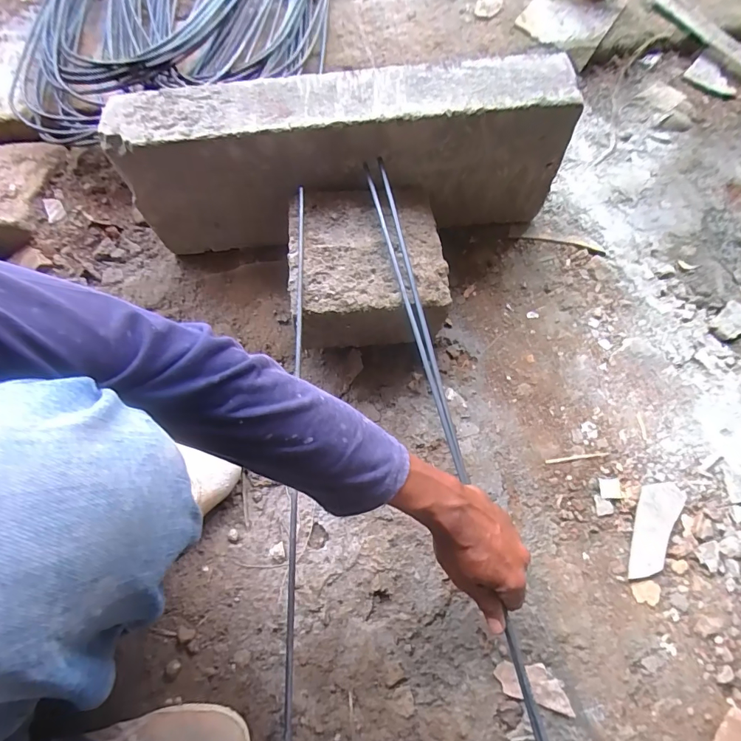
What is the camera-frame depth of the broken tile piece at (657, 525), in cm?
51.6
